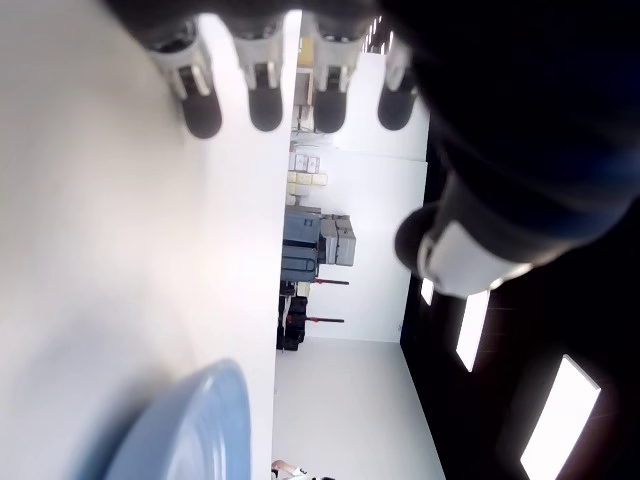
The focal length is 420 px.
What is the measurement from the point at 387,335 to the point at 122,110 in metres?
4.455

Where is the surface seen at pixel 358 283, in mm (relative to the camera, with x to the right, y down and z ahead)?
(409, 420, 4232)

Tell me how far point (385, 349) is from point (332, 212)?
1505 mm

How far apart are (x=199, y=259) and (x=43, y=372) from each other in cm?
11.1

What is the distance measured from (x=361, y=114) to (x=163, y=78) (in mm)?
4119

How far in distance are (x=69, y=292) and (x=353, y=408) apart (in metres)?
3.490

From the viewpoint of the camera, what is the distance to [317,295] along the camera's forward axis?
4233 mm

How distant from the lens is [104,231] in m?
0.083

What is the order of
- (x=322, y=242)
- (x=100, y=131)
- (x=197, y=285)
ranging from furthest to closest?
1. (x=322, y=242)
2. (x=197, y=285)
3. (x=100, y=131)

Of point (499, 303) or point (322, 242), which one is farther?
point (322, 242)

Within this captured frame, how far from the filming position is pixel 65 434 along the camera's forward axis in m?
0.066

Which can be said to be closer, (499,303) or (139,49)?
(139,49)

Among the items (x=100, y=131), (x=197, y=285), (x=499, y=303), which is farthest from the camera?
(x=499, y=303)

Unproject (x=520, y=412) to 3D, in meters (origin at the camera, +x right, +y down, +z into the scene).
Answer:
(1.489, 1.254, 2.575)

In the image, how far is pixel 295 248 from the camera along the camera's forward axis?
3.512 m

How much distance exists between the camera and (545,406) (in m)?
2.297

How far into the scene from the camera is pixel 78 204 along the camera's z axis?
2.80 inches

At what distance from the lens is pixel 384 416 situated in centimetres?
322.1

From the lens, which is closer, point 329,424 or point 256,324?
point 256,324

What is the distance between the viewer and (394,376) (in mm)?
3754

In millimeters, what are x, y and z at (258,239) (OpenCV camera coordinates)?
(-48, -2, 340)

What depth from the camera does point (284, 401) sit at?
319.9 cm

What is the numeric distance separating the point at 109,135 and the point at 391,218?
162.92 inches
